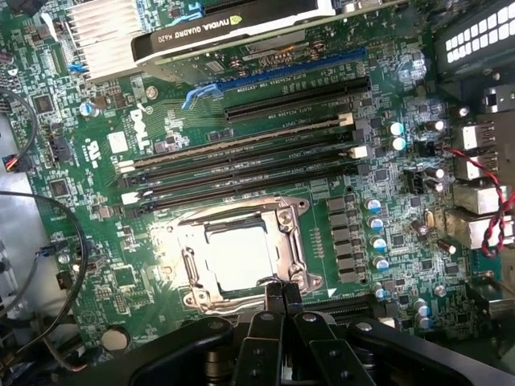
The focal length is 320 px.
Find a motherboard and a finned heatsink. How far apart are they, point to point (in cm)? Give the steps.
Motherboard: pixel (278, 158), depth ≈ 20.8 cm
Finned heatsink: pixel (105, 26), depth ≈ 19.3 cm
Offset in the image plane ≈ 13.4 cm
Depth offset = 20.8 - 19.3 = 1.5 cm
Total distance = sqrt(offset in the image plane^2 + depth offset^2) = sqrt(13.4^2 + 1.5^2) = 13.5 cm
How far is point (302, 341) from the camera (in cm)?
9.2
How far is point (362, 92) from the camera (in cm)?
19.1
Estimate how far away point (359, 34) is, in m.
0.15
